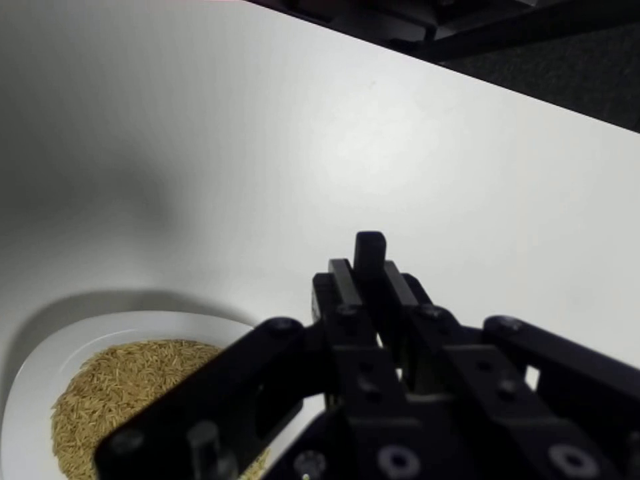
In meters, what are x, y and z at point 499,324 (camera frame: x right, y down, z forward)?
(0.047, 0.022, 0.125)

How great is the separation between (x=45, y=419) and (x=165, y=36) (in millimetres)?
268

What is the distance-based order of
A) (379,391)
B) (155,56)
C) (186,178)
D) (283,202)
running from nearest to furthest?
(379,391) → (155,56) → (186,178) → (283,202)

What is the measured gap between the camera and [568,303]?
1.355 ft

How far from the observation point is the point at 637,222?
409 mm

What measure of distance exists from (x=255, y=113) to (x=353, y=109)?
0.225ft

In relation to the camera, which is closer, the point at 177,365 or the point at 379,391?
the point at 379,391

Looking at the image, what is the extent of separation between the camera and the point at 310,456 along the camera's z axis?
3.13 inches

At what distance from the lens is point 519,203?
37.4 centimetres

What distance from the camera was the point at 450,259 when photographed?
372 mm

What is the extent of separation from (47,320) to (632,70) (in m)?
1.495

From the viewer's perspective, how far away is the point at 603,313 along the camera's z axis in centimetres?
42.5

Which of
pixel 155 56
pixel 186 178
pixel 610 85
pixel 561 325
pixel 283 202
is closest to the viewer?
pixel 155 56

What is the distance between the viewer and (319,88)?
310 millimetres

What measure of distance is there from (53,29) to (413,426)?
11.66 inches

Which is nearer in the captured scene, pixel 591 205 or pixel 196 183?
pixel 196 183

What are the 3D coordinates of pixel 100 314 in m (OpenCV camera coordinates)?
(-0.156, 0.053, 0.310)

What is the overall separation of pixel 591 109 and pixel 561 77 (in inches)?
5.30

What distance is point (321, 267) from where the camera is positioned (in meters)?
0.345

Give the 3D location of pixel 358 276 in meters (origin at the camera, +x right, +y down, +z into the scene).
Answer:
(0.013, 0.013, 0.160)

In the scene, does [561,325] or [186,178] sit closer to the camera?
[186,178]

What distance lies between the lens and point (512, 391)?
3.64 inches

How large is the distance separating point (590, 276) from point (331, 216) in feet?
0.776
